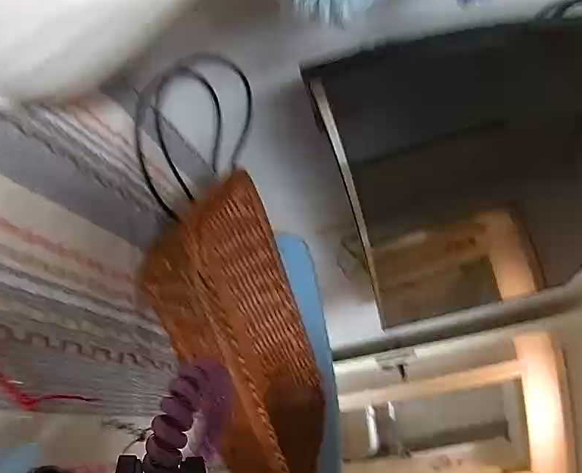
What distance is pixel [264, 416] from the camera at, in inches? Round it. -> about 12 in
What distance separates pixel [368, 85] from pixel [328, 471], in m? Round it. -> about 0.46 m
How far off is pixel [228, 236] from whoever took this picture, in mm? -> about 438 mm
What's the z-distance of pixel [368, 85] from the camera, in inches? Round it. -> about 12 in
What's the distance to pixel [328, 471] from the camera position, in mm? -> about 538 mm
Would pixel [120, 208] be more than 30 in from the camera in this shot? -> no
